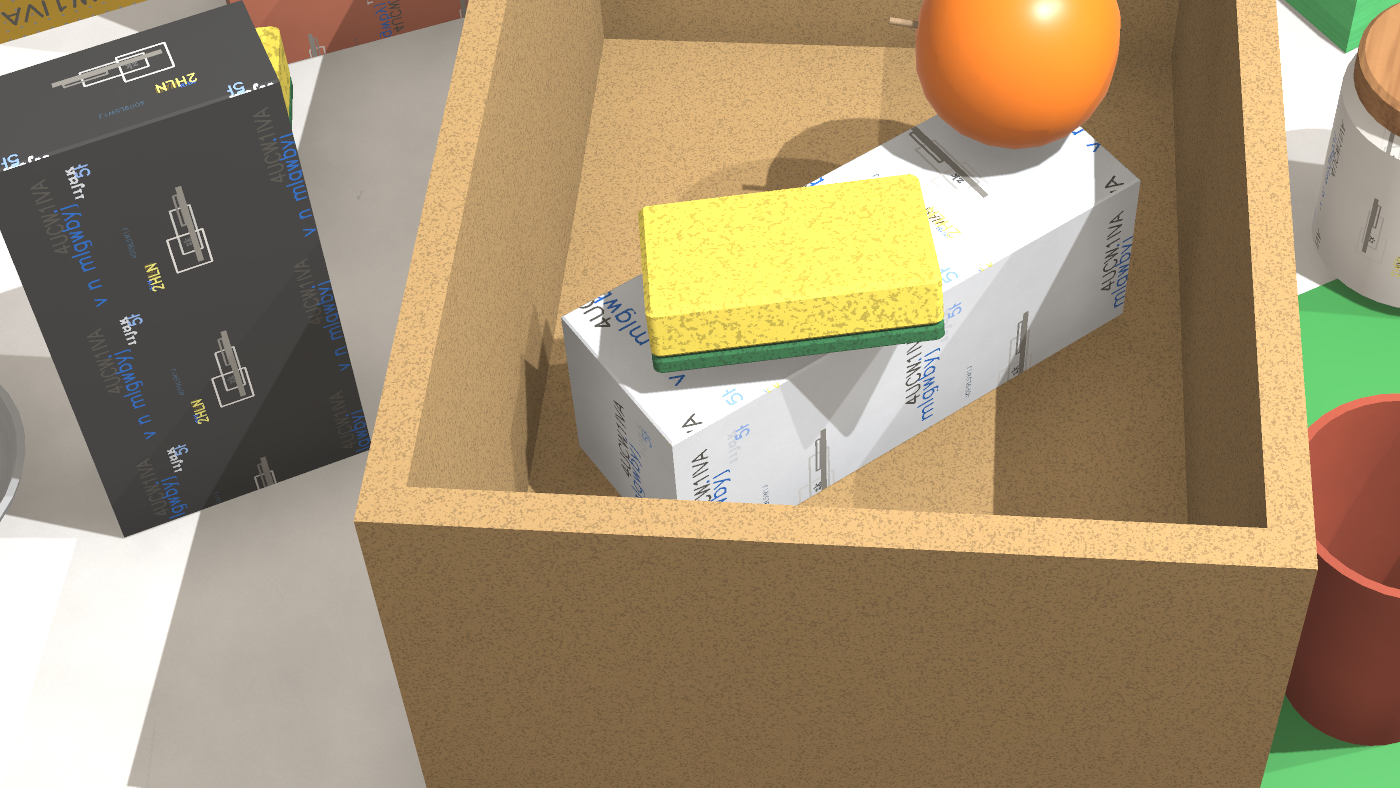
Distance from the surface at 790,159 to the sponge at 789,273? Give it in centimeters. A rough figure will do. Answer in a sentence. The Euclidean distance from the sponge at 789,273 to the surface at 790,159 measures 19 centimeters.
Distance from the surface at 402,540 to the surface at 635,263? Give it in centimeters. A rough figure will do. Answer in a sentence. The Euclidean distance from the surface at 635,263 to the surface at 402,540 measures 29 centimeters.
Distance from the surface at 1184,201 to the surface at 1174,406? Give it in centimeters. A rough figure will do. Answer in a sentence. The Euclidean distance from the surface at 1174,406 to the surface at 1184,201 measures 8 centimeters.
